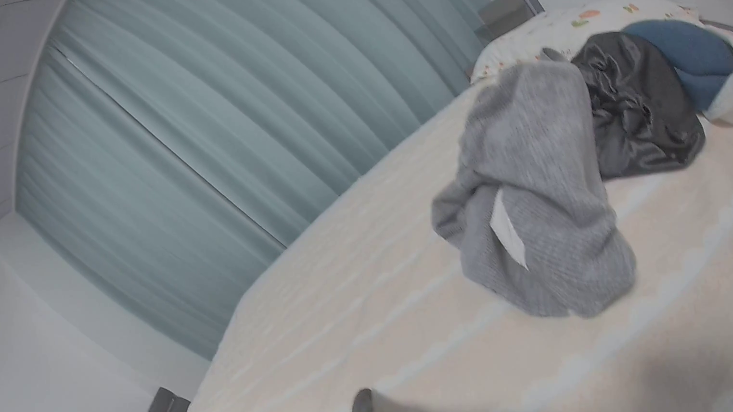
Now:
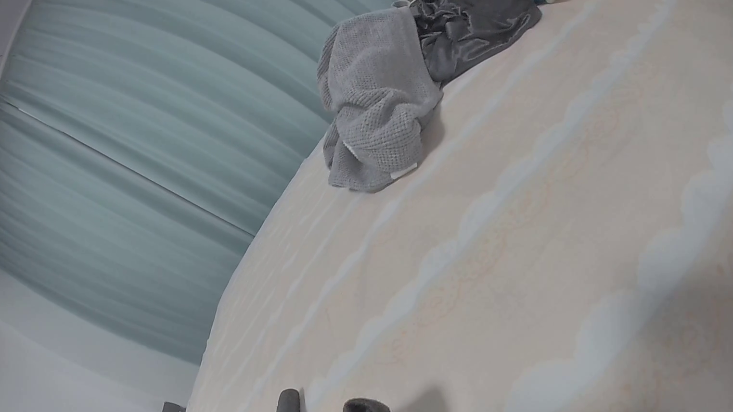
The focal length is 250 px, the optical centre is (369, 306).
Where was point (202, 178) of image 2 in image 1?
[243, 173]
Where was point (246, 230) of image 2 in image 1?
[277, 238]
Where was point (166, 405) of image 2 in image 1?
[161, 391]
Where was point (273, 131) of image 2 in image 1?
[327, 139]
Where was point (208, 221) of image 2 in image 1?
[240, 219]
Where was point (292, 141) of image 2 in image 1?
[348, 153]
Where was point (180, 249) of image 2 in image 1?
[205, 241]
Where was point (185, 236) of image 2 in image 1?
[213, 229]
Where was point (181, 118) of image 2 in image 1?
[232, 107]
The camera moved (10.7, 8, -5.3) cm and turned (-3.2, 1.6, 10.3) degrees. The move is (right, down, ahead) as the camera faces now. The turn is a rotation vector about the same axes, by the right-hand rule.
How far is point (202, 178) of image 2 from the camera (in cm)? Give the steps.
Same point in image 1: (243, 173)
Lens distortion: too large to triangulate
Depth by eye ≈ 109.3 cm
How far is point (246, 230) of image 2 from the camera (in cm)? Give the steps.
Same point in image 1: (277, 238)
Lens distortion: too large to triangulate
Depth by eye ≈ 136.1 cm
